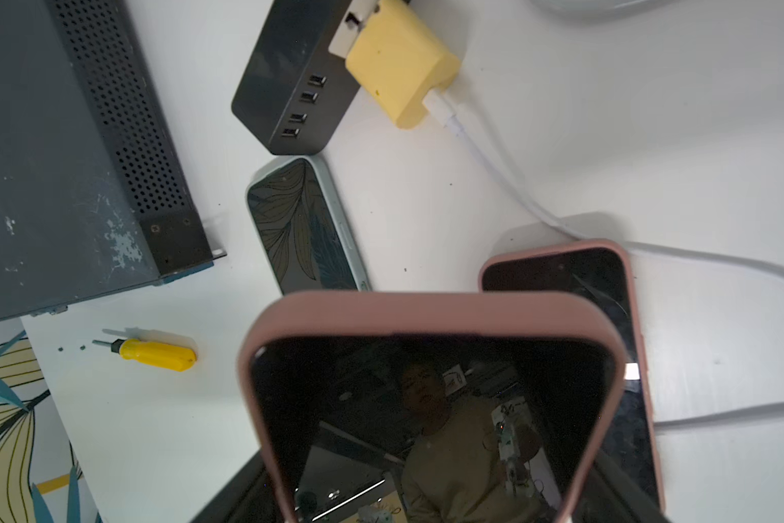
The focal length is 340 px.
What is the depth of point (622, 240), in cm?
17.1
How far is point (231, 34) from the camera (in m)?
0.23
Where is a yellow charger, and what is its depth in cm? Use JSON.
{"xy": [399, 60], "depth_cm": 16.6}
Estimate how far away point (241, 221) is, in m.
0.27
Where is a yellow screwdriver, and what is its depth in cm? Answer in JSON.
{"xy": [155, 354], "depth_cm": 33.0}
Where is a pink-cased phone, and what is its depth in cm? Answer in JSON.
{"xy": [307, 313], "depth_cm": 6.1}
